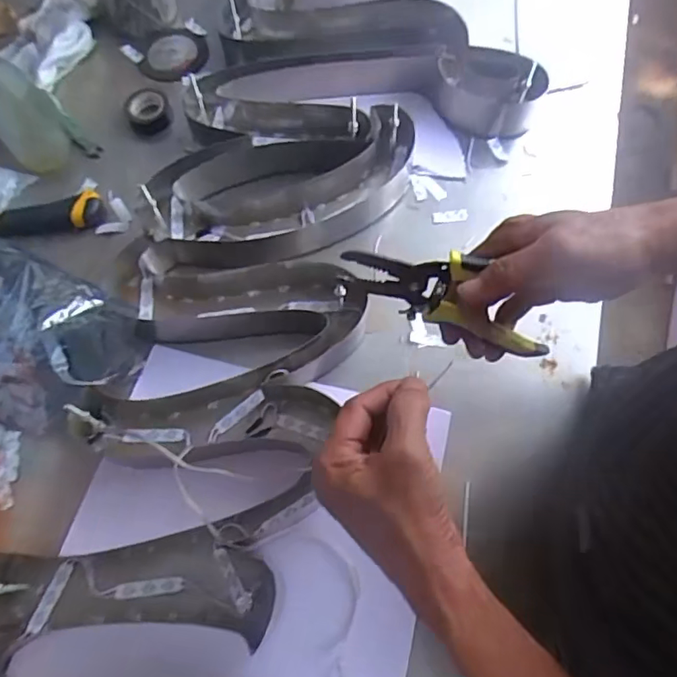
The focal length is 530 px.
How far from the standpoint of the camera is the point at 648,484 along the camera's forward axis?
0.938ft

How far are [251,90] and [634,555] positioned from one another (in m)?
0.62

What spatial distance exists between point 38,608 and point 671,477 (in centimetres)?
50.9

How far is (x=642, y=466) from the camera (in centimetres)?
29.2

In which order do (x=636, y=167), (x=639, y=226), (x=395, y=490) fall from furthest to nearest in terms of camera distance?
(x=636, y=167), (x=639, y=226), (x=395, y=490)

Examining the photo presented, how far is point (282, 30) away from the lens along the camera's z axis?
71.3cm

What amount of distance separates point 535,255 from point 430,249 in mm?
294

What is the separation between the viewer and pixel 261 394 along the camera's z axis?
53.1 centimetres

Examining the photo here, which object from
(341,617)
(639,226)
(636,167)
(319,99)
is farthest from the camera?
(636,167)

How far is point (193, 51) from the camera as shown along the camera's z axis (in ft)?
2.41

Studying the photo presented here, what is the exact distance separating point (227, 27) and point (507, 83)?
0.36 metres

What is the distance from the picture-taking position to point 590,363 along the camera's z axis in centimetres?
54.3

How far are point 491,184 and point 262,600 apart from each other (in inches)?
20.12

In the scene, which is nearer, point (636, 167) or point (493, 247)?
point (493, 247)

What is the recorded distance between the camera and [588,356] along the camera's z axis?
0.54m

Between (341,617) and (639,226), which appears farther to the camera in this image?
(341,617)

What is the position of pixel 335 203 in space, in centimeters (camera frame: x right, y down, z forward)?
(-0.3, -15.8, 62.2)

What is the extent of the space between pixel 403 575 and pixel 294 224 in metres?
0.43

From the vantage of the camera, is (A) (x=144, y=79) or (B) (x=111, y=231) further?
(A) (x=144, y=79)

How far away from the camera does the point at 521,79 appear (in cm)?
63.7

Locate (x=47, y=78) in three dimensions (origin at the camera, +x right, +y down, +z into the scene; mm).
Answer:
(-381, -340, 693)

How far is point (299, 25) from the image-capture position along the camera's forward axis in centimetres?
70.5

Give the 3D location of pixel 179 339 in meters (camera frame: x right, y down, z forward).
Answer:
(-0.167, 0.001, 0.559)
